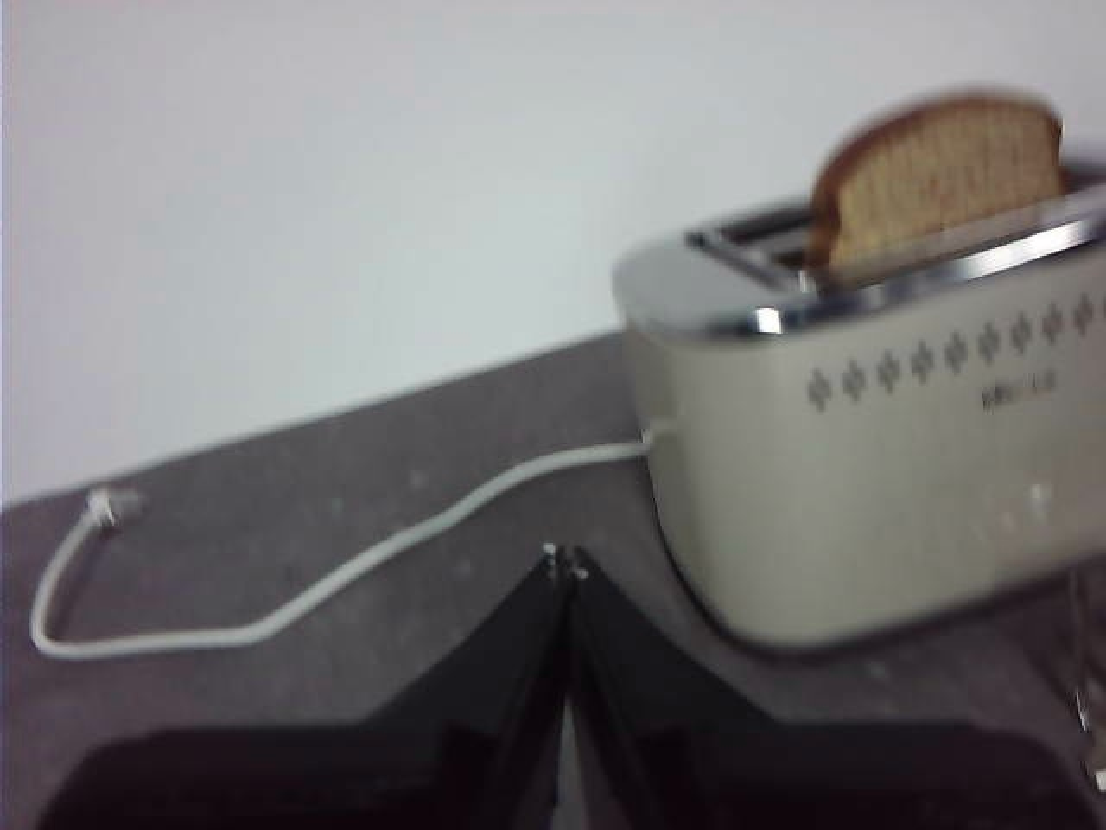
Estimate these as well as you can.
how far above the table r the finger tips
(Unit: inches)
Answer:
About 8.2 inches.
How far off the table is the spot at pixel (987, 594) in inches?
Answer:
About 1.0 inches.
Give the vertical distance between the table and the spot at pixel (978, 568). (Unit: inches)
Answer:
About 1.7 inches.
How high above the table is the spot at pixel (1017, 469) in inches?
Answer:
About 3.5 inches.
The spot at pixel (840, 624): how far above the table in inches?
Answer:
About 1.4 inches.
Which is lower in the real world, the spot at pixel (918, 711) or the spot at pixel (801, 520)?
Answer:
The spot at pixel (918, 711).
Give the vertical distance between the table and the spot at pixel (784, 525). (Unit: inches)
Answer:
About 3.6 inches.
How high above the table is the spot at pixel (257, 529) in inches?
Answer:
About 0.0 inches.
